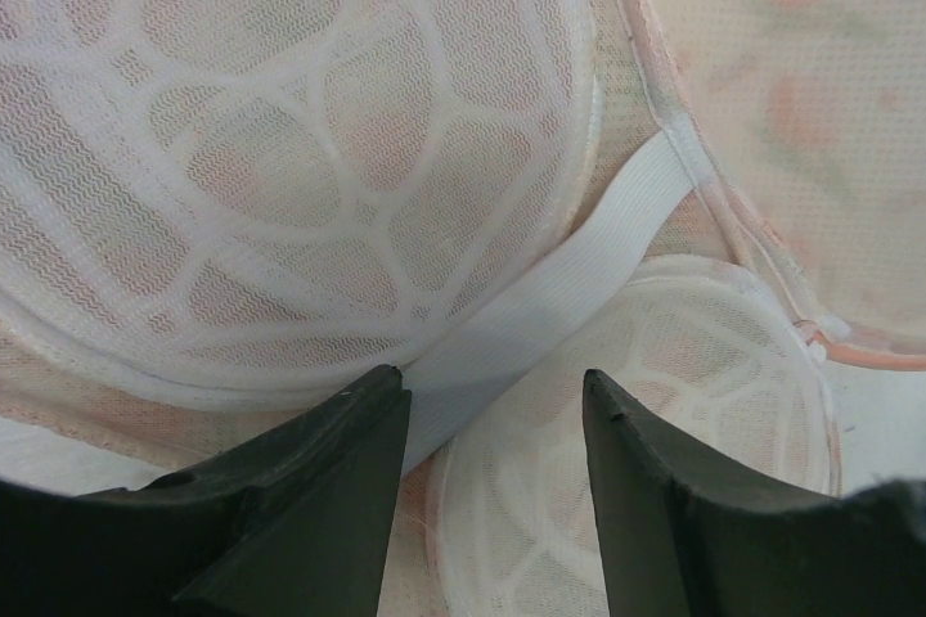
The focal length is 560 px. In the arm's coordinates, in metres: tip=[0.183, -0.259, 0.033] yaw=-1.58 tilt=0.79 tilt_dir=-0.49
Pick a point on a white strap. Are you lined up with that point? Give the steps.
White strap: pixel (477, 363)
Spot straight below the gripper: (467, 360)
Offset right in the picture: about 0.003 m
Offset up in the picture: about -0.001 m
Picture right, in the arm's axes = (cos(yaw), sin(yaw)) = (cos(-1.58), sin(-1.58)) = (-0.009, -1.000)
Picture up, in the arm's axes = (-sin(yaw), cos(yaw)) = (1.000, -0.009)
Move = offset right * picture right + offset up * picture up = 0.003 * (-0.009, -1.000) + (-0.001) * (1.000, -0.009) = (-0.001, -0.003) m
Target = tip + move = (0.183, -0.259) + (-0.001, -0.003) = (0.182, -0.262) m
Length of the move = sqrt((-0.001)^2 + (-0.003)^2) = 0.003 m
Lined up (within 0.02 m)? 0.003 < 0.02, so yes
